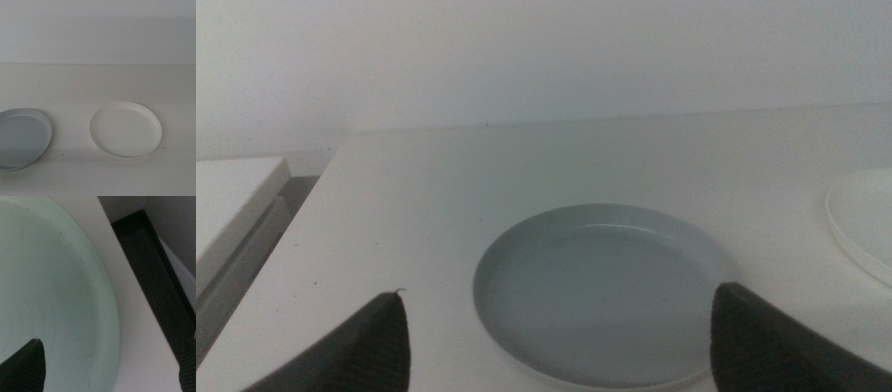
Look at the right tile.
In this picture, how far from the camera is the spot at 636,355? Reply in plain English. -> The camera sees the spot at 636,355 at a depth of 30.8 centimetres.
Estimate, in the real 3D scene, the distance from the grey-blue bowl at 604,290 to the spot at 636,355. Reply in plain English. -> Going straight from the grey-blue bowl at 604,290 to the spot at 636,355 covers 6.2 centimetres.
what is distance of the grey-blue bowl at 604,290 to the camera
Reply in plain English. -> Seen from the camera, the grey-blue bowl at 604,290 lies at a depth of 36.0 centimetres.
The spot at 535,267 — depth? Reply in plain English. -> The distance between the lens and the spot at 535,267 is 38.6 centimetres.
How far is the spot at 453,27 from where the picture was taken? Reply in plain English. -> Looking through the camera, the spot at 453,27 is about 56.3 centimetres away.
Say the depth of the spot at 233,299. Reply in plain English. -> Along the camera's viewing axis, the spot at 233,299 is 44.6 centimetres out.
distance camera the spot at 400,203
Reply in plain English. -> The distance from the camera to the spot at 400,203 is 47.8 centimetres.
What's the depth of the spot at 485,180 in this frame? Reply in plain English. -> The spot at 485,180 is at a depth of 51.3 centimetres.
